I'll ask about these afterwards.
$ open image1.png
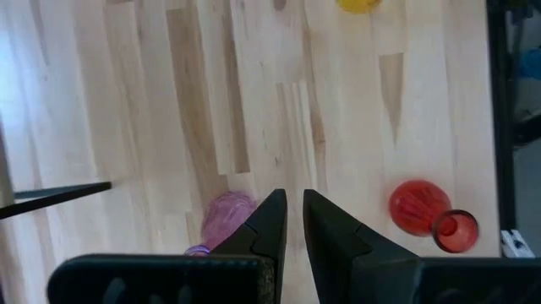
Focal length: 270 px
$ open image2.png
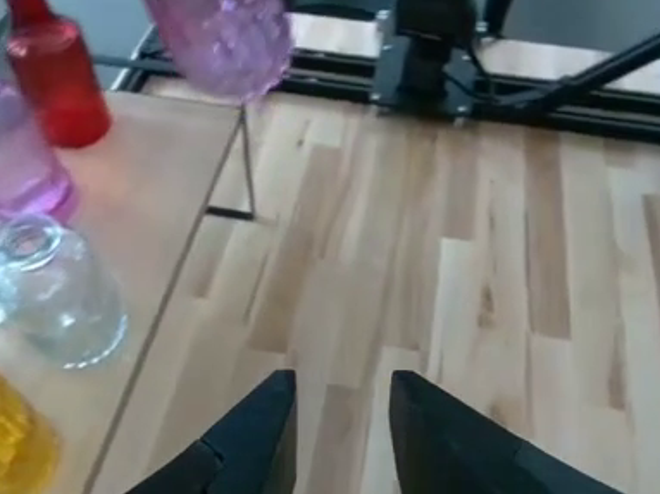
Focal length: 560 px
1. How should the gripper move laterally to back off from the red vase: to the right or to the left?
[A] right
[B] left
A
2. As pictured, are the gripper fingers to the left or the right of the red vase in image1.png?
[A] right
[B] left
B
